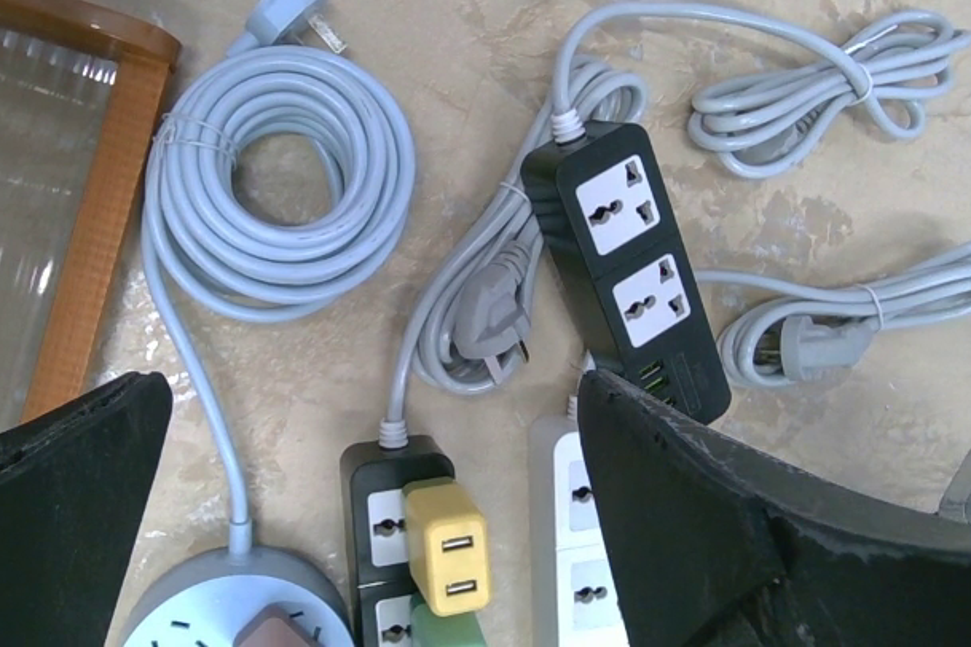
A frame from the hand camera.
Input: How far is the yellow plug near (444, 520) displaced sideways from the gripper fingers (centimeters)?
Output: right by 2.3 centimeters
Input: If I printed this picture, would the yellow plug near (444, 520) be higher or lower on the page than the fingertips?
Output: lower
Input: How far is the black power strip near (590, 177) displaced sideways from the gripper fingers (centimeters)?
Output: right by 8.6 centimeters
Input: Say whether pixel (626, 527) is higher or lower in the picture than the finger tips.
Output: lower
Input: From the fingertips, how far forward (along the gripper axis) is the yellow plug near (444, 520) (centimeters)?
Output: 2.6 centimeters
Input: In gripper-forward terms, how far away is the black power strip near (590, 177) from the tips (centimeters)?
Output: 14.3 centimeters
